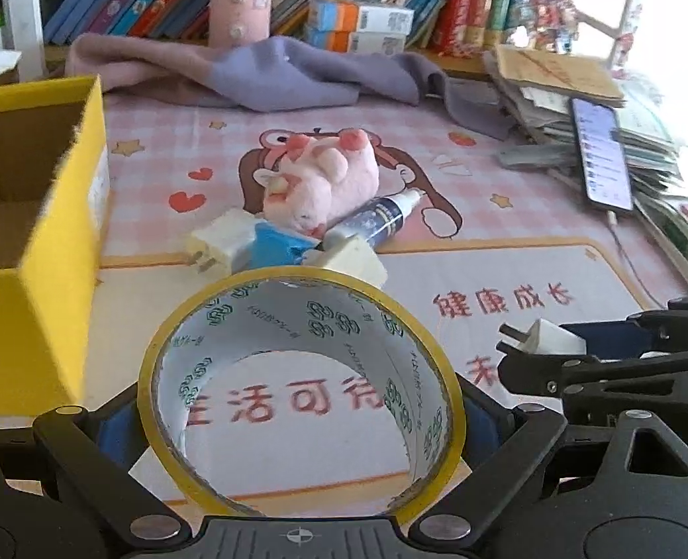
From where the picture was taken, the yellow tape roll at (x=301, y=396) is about 0.30m away.
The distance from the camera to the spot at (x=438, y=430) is 0.12m.
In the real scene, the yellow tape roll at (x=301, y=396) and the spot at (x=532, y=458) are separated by 0.23m, point to point.
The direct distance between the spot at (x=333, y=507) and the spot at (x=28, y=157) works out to 0.37m.
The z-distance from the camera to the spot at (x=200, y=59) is 0.52m.
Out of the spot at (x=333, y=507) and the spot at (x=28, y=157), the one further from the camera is the spot at (x=28, y=157).
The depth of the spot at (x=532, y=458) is 0.08m.
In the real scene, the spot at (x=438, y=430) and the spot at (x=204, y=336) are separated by 0.07m, point to point.
